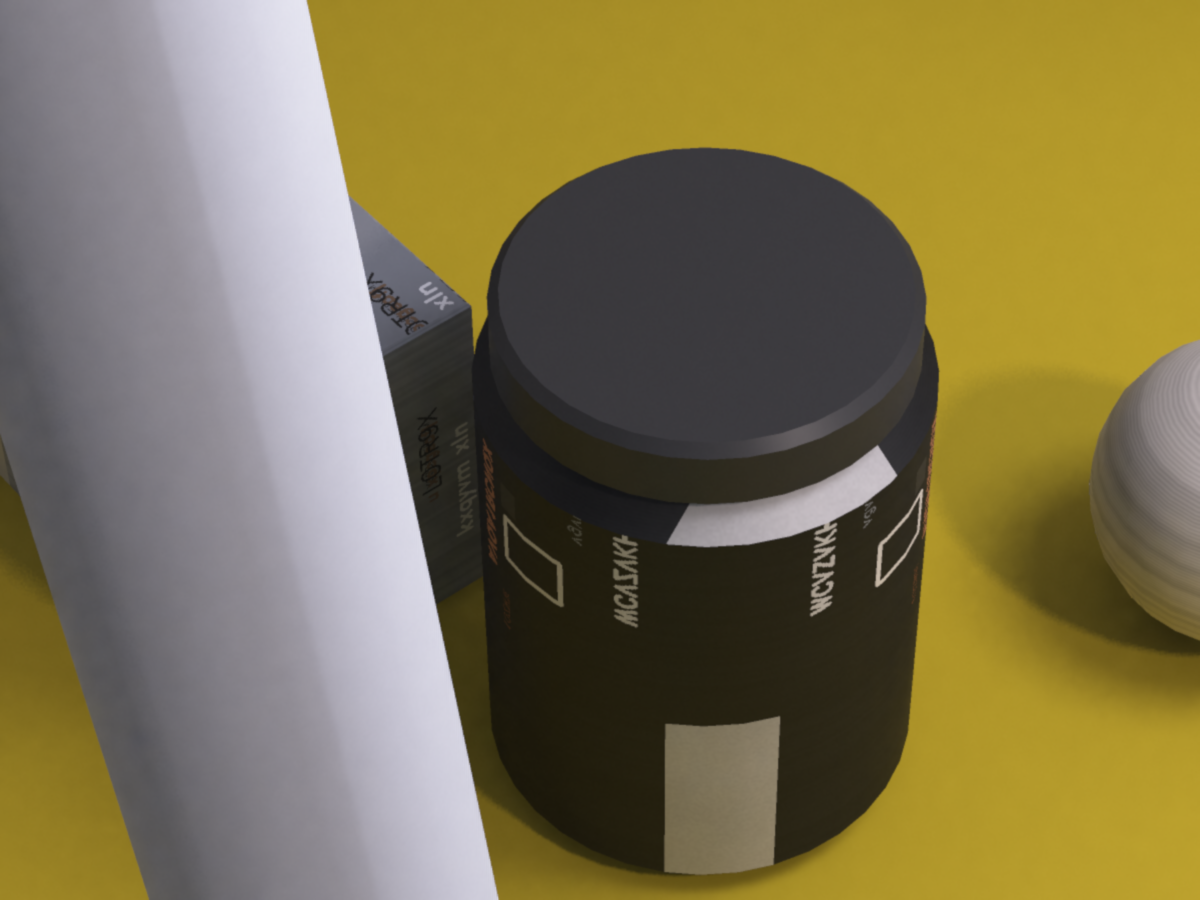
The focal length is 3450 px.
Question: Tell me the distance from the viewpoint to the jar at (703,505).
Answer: Around 57.5 centimeters.

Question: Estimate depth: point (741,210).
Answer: Around 60.1 centimeters.

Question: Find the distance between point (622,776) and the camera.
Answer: Around 62.7 centimeters.

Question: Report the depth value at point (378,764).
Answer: Around 37.4 centimeters.

